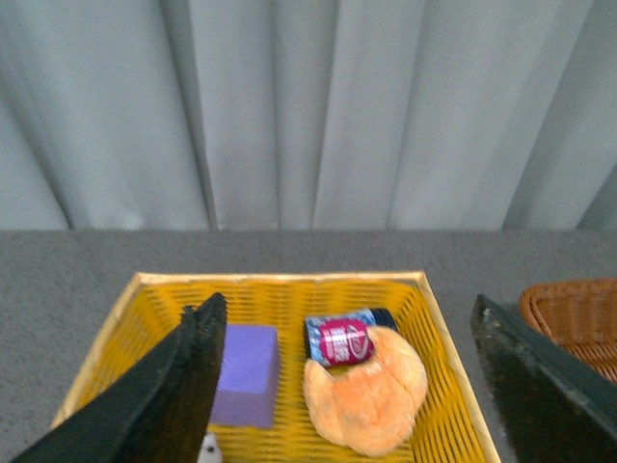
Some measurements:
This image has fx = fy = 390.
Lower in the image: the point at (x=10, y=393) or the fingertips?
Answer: the point at (x=10, y=393)
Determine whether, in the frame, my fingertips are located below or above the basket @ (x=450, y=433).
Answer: above
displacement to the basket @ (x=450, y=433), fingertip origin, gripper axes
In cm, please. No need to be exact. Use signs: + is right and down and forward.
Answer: [+9, +19, +9]
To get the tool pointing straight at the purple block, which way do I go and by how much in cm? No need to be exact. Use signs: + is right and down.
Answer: [-5, +16]
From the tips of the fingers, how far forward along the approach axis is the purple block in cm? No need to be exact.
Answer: 10
